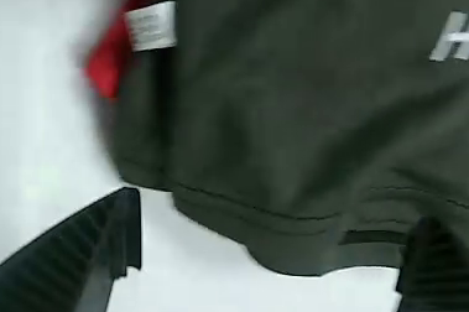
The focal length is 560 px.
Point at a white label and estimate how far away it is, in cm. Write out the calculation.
Location: (151, 25)
Edges: (129, 29), (174, 23)
Size in pixels = sqrt((174 - 129)^2 + (29 - 23)^2) = 45 px
Actual size ≈ 1.6 cm
Distance = focal length * actual size / size in pixels = 560 * 1.6 / 45 = 19.9 cm
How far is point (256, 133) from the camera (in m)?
0.191
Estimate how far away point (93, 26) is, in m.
0.223
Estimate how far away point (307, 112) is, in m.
0.190
